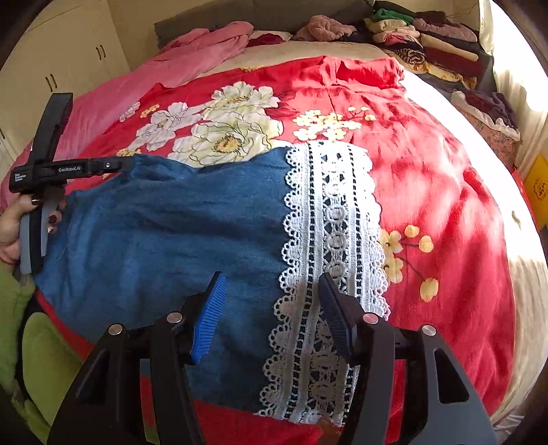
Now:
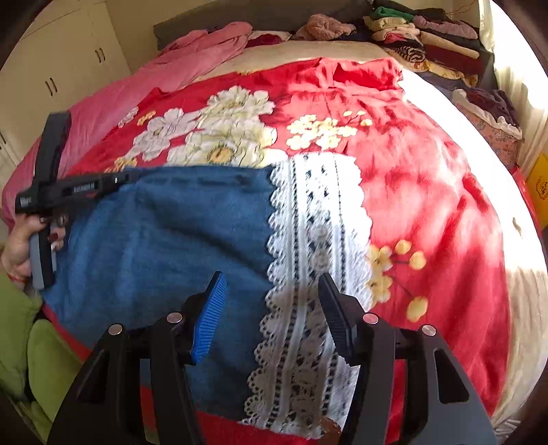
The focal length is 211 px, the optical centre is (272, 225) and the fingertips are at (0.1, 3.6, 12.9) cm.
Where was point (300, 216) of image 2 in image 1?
[316, 197]
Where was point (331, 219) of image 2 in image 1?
[347, 202]
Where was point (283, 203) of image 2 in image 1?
[299, 184]
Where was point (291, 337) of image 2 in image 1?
[306, 320]
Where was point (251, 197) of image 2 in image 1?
[265, 176]
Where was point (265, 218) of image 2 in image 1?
[280, 197]
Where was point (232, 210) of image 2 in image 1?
[244, 191]
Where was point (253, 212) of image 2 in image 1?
[268, 192]
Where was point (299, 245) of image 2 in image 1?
[315, 226]
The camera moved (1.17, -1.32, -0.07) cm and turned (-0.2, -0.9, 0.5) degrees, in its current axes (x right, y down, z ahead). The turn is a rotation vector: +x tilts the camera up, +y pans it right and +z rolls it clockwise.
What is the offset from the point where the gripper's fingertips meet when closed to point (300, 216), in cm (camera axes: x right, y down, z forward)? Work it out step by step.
Same point in image 1: (316, 197)
Lens distortion: small
Corrected for the turn = (316, 197) rotated by (0.2, 0.9, -0.5) degrees = (319, 196)
Parallax in y = 196 - 216 = -20 px
Pixels from centre = 196 - 225 = -29 px
Depth = (focal length * move down - pixels from centre * move ahead) / parallax = (211 * (-1.32) - (-29) * (-0.07)) / (-20) = (-278.52 - 2.03) / (-20) = -280.55 / (-20) = 14.0 cm
Right of the camera = (x - centre x) * depth / focal length = (300 - 272) * 14.0 / 211 = 1.9 cm
Down from the camera = (y - centre y) * depth / focal length = (216 - 225) * 14.0 / 211 = -0.6 cm
Offset = (right, down, depth) - fingertips = (1.9, -0.6, 14.0) - (0.1, 3.6, 12.9) = (1.8, -4.2, 1.1) cm
If I closed now, would that point be between the fingertips? no
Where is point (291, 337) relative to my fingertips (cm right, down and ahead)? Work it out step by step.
Same point in image 1: (306, 320)
Lens distortion: too large to triangulate
Depth by eye ≈ 11.5 cm
Right of the camera ≈ 1.2 cm
Down from the camera ≈ 6.8 cm
Offset = (right, down, depth) - fingertips = (1.2, 6.8, 11.5) - (0.1, 3.6, 12.9) = (1.1, 3.2, -1.4) cm
If I closed now, would that point be between the fingertips? no
